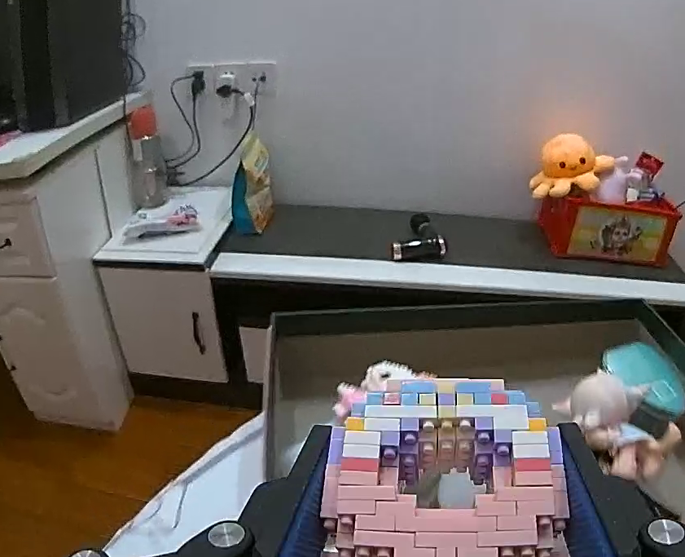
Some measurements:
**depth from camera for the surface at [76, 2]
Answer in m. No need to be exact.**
0.89 m

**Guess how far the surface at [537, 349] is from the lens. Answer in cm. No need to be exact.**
34 cm

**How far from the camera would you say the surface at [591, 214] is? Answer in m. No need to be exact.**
1.07 m

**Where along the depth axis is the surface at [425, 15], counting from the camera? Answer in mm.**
1083 mm

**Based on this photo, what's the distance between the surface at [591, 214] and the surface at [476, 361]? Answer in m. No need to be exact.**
0.90 m

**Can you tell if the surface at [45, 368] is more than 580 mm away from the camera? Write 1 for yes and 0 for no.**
1

